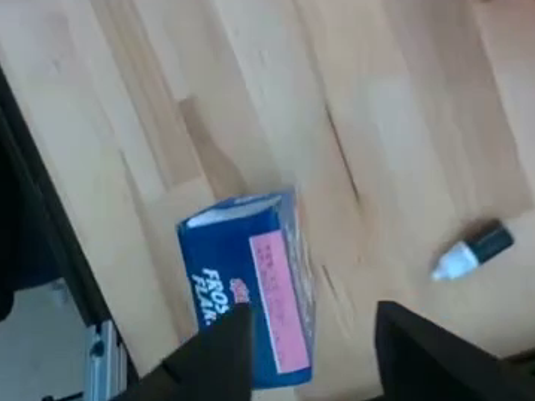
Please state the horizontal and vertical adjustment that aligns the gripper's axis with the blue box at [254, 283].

Left by 20mm / down by 22mm

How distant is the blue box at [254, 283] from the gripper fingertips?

Around 74mm

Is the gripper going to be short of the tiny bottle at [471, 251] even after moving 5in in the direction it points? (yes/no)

Yes

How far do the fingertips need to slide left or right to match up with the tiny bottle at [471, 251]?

Right by 99mm

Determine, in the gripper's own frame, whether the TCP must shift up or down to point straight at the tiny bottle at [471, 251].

Down

